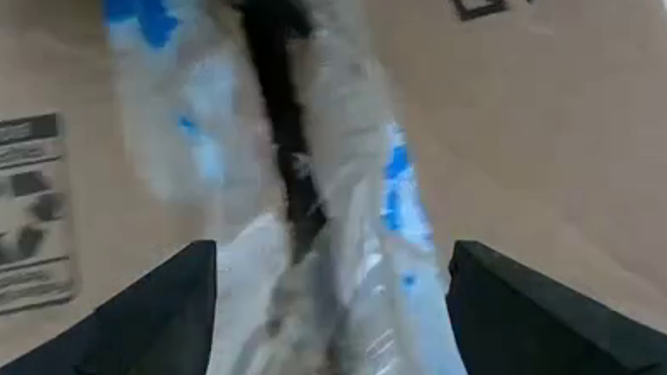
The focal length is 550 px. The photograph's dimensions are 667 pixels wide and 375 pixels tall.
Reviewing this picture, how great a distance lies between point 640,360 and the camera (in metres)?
0.065

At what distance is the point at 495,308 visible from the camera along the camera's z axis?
8.8 cm

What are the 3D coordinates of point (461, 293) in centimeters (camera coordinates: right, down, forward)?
(2.3, 1.9, 10.0)

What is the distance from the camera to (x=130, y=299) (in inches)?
3.00

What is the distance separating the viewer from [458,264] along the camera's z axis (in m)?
0.102

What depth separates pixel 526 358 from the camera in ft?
0.264

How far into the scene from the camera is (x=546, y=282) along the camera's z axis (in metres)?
0.086

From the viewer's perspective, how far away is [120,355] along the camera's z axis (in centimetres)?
6.1

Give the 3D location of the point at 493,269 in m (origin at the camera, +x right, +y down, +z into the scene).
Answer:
(0.026, 0.013, 0.091)

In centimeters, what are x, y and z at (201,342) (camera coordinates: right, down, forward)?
(-2.2, 2.6, 9.0)

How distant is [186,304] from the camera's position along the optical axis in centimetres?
8.0

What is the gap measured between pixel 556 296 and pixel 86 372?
2.47 inches

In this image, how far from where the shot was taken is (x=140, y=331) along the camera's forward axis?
0.067 m
